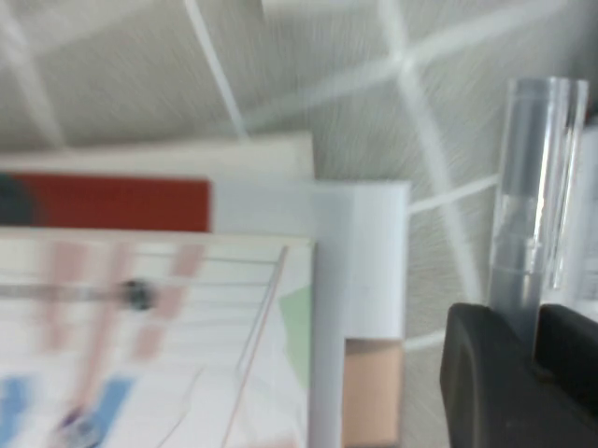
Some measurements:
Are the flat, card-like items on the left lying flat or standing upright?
Lying flat.

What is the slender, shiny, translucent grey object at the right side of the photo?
It appears to be a smooth cylindrical tube or rod, though its exact purpose is unclear.

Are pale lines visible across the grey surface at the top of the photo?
Yes, they are.

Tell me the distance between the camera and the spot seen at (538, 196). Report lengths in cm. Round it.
11 cm, roughly.

